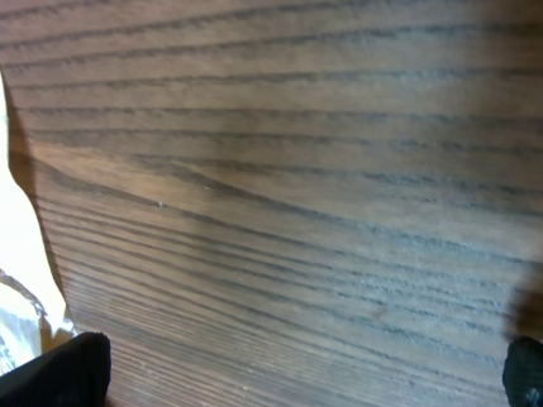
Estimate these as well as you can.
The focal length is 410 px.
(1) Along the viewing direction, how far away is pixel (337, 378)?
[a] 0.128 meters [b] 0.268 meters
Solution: a
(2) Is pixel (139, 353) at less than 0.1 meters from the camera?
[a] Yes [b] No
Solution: b
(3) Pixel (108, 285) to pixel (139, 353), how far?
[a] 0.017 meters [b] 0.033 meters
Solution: b
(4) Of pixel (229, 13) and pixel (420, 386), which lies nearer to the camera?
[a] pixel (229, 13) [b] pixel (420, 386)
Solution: a
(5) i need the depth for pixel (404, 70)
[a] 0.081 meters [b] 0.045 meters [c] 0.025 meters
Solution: a
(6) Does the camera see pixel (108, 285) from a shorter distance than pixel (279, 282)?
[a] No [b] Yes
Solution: a
